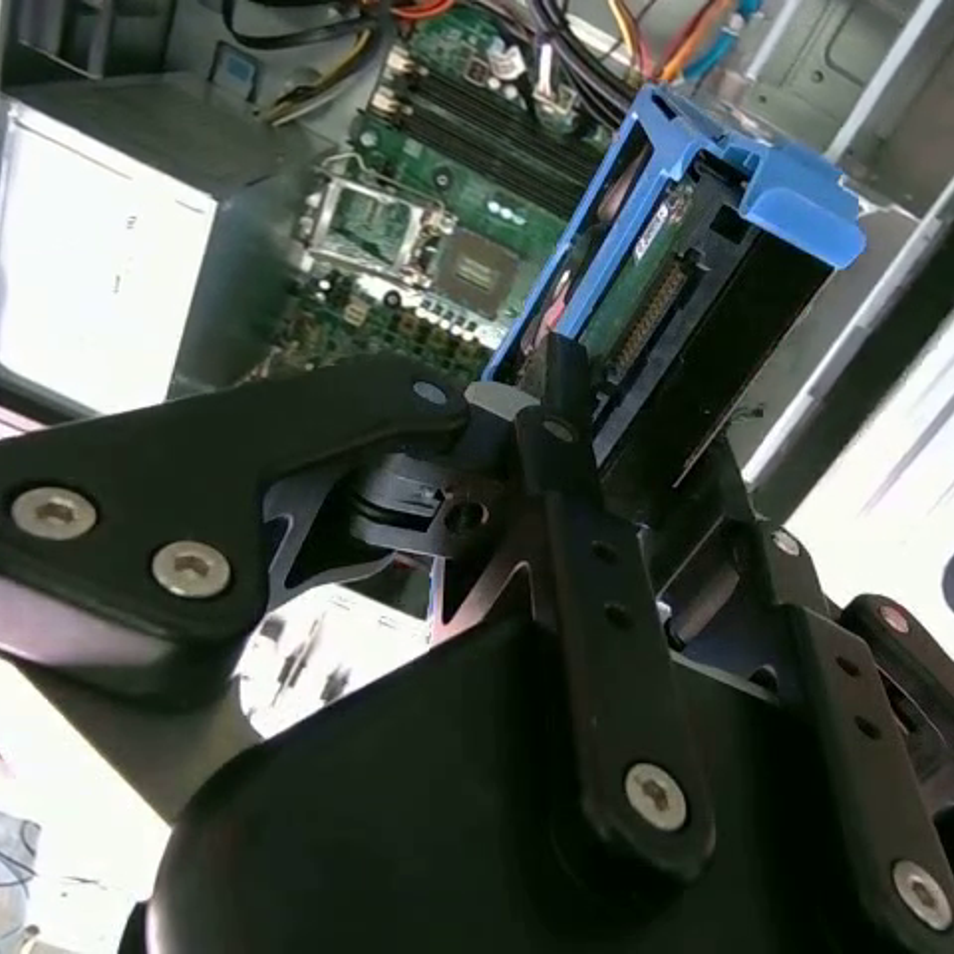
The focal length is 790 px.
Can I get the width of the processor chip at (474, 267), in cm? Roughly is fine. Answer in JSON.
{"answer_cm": 4}
